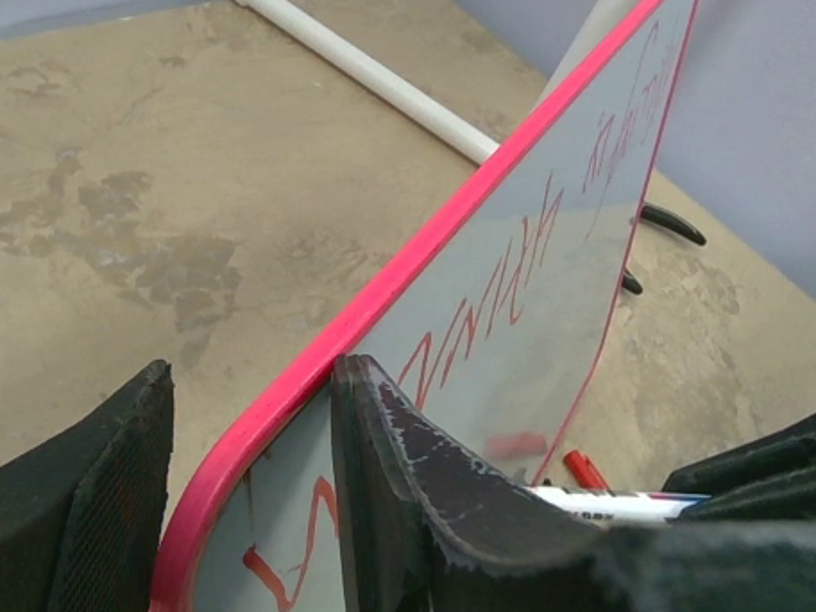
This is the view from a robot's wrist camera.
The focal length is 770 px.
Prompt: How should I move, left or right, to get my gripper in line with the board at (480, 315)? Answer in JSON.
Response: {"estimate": "right"}

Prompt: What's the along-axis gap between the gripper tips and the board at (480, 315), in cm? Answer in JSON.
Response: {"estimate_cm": 6}

